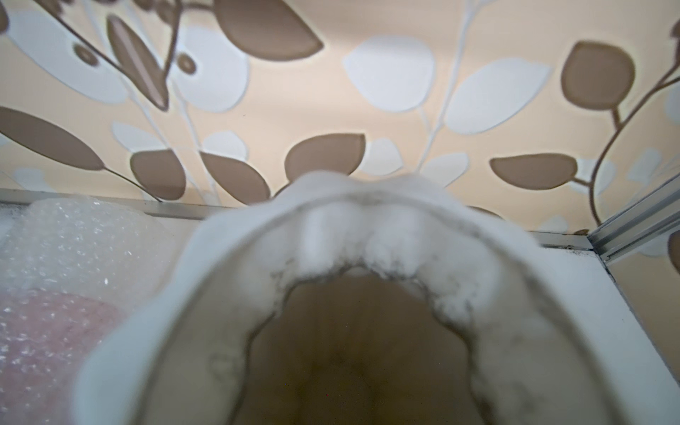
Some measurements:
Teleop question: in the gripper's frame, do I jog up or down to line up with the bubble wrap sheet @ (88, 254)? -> down
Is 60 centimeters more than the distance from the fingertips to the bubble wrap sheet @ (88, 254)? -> yes
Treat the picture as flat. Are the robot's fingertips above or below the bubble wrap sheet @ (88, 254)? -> below
